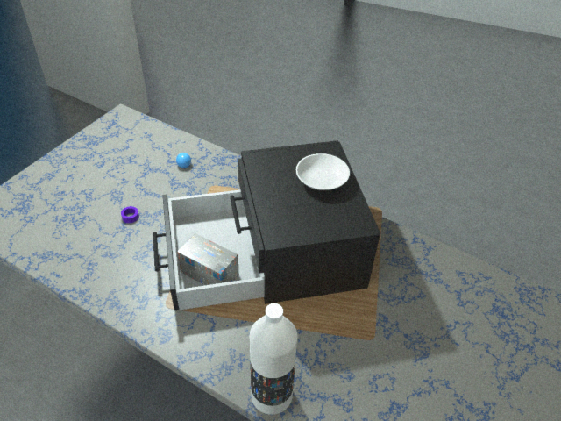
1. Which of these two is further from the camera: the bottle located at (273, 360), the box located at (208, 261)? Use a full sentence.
Depth comparison of the bottle located at (273, 360) and the box located at (208, 261): the farther is the box.
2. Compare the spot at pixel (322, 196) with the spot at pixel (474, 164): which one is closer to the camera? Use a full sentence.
In the comparison between the spot at pixel (322, 196) and the spot at pixel (474, 164), the closer to the camera is the spot at pixel (322, 196).
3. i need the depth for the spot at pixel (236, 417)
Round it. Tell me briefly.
The spot at pixel (236, 417) sits 1.8 meters from the camera.
